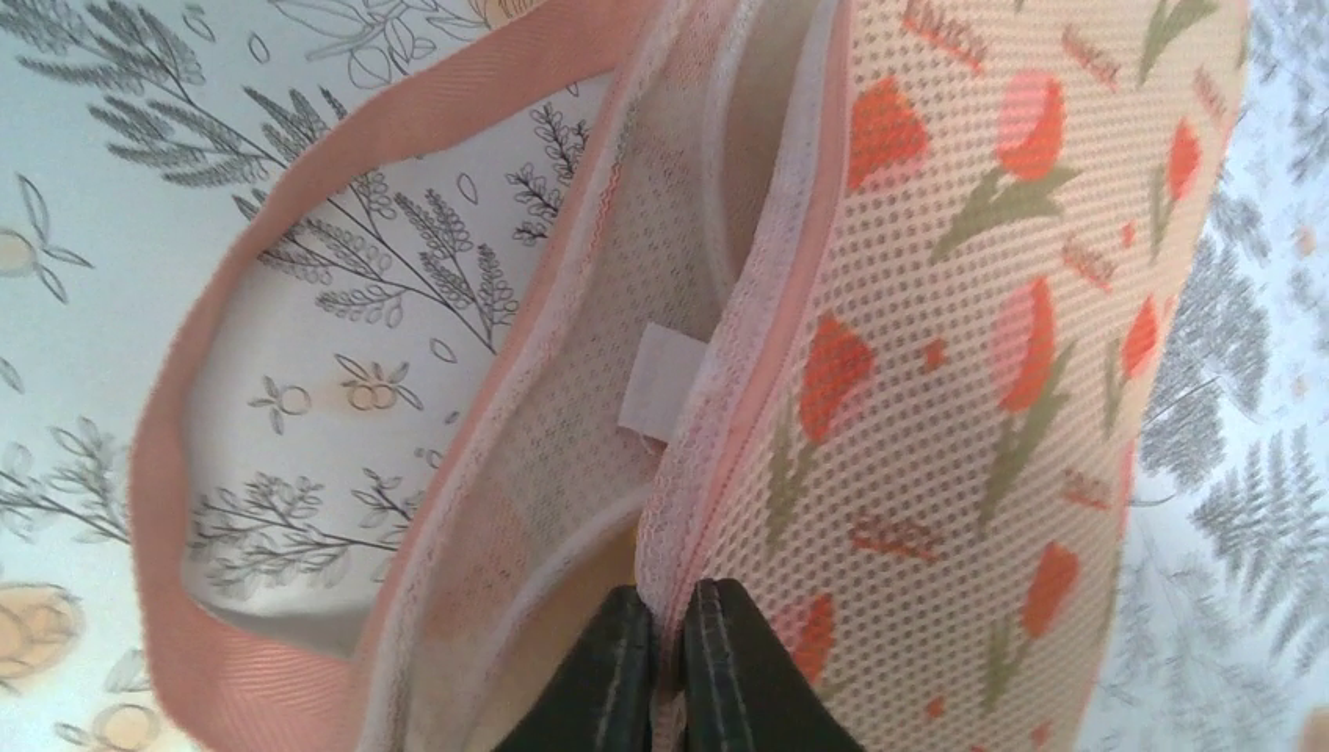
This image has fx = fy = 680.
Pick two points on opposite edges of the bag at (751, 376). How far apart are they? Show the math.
True size: about 22.3 cm
Edges: (159, 376), (1152, 376)
Size in the image = 1152 - 159 = 993 px
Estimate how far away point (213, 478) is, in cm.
12.6
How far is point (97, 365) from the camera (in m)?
0.121
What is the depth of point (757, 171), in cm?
14.5
